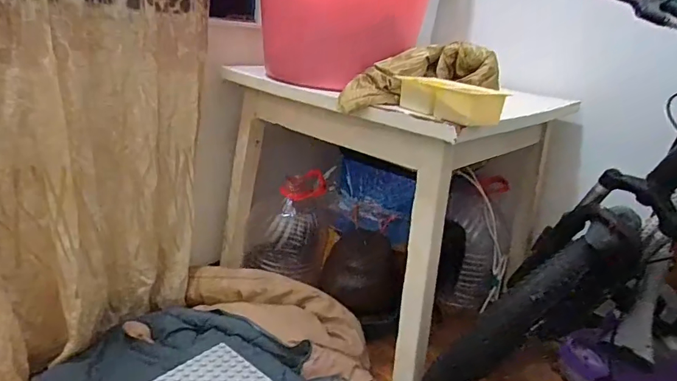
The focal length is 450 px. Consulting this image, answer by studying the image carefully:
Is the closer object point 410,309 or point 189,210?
point 410,309

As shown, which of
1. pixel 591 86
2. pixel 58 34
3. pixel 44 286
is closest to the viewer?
pixel 58 34

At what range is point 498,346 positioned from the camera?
127.9cm

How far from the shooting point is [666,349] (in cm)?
106.0

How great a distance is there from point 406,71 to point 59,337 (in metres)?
0.936

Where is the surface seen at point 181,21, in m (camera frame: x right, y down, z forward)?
(-0.332, -0.357, 0.958)

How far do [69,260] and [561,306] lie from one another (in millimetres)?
1123

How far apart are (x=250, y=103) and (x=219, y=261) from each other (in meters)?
0.479

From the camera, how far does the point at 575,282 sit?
107.2cm

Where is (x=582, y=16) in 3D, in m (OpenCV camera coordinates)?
(0.543, -0.389, 1.020)

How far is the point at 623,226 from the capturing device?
0.850 m

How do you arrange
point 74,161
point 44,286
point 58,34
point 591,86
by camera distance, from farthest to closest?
point 591,86 → point 44,286 → point 74,161 → point 58,34

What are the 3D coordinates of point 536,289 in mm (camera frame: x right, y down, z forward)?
(513, 256, 1183)

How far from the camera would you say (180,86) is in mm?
1004

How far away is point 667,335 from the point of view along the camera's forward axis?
104.3 centimetres

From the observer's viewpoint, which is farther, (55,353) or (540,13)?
(540,13)

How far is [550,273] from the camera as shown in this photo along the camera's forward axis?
3.709 ft

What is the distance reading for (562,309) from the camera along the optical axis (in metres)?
1.129

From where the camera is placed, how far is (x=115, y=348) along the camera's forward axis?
1.056 metres

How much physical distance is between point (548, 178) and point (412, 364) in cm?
67.3

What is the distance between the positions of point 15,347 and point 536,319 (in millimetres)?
1183

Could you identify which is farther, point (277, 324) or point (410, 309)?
point (277, 324)

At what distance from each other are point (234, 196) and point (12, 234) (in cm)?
53.3
